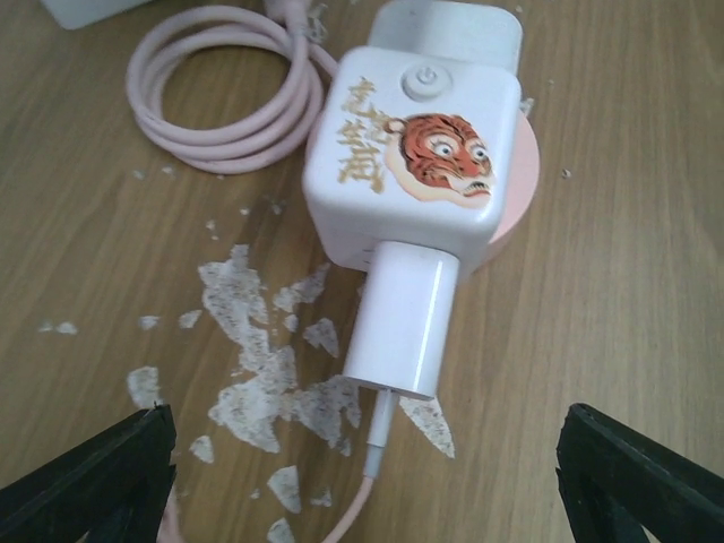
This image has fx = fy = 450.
**From the wrist camera's view, on which side of the gripper, right or left, could another object sit while sharing the pink round socket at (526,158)'s side?**
Right

**To reach the pink round socket from the image centre, should the gripper move away from or towards the image's left edge?**
Away from

